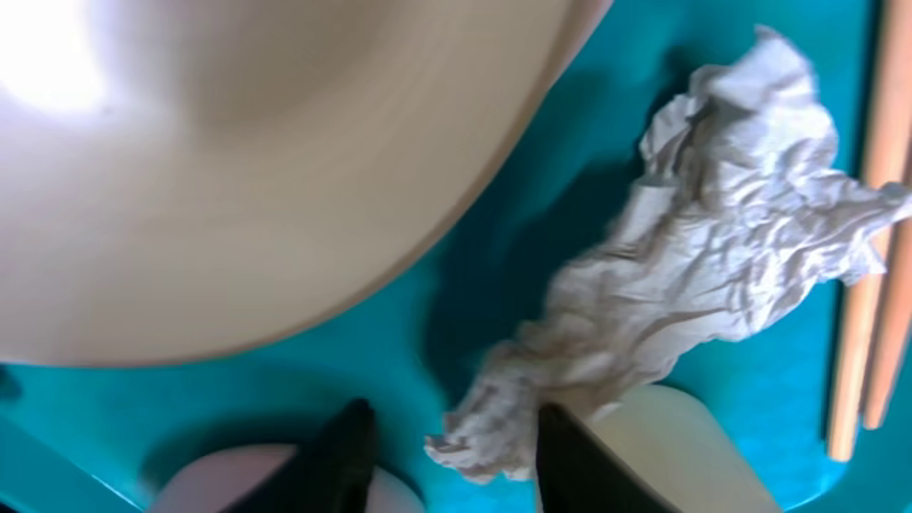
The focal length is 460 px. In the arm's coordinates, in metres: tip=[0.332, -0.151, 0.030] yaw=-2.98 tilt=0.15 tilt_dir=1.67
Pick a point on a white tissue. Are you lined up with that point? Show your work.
White tissue: at (748, 223)
Going straight down, the gripper lands at: (455, 313)
Gap right in the image ≈ 0.057 m
Gap up in the image ≈ 0.037 m
Image right, in the arm's axes = (cos(yaw), sin(yaw)) = (cos(-2.98), sin(-2.98)) = (-0.987, -0.161)
Image up, in the arm's axes = (-sin(yaw), cos(yaw)) = (0.161, -0.987)
Move = gap right × image right + gap up × image up = 0.057 × (-0.987, -0.161) + 0.037 × (0.161, -0.987) = (-0.050, -0.046) m
New position = tip + move = (0.332, -0.151) + (-0.050, -0.046) = (0.282, -0.197) m
Length of the move = √((-0.050)² + (-0.046)²) = 0.068 m
Lined up (within 0.02 m)? 0.068 ≥ 0.02, so no
